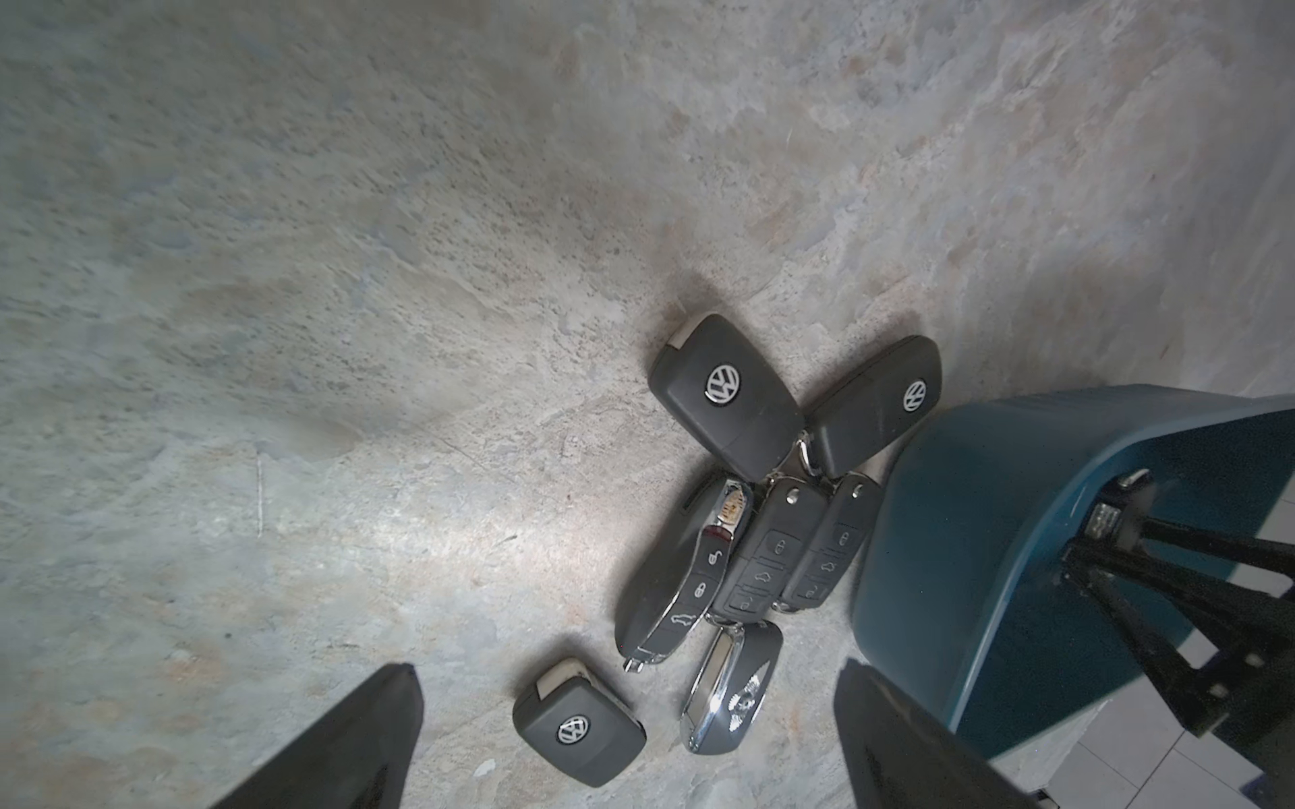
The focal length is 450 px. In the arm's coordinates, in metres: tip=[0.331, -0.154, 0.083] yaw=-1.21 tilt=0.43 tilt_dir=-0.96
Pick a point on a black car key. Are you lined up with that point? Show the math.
Black car key: pixel (712, 380)
Spot straight below the gripper: (547, 510)
Offset right in the picture ≈ 0.051 m
Offset up in the picture ≈ 0.042 m
Picture right, in the arm's axes = (cos(yaw), sin(yaw)) = (cos(-1.21), sin(-1.21)) = (0.353, -0.936)
Picture up, in the arm's axes = (-sin(yaw), cos(yaw)) = (0.936, 0.353)
Move = offset right × picture right + offset up × picture up = 0.051 × (0.353, -0.936) + 0.042 × (0.936, 0.353) = (0.057, -0.033) m
Goal = tip + move = (0.331, -0.154) + (0.057, -0.033) = (0.388, -0.187) m
Length of the move = √(0.057² + (-0.033)²) = 0.066 m
Lined up (within 0.02 m)? 0.066 ≥ 0.02, so no
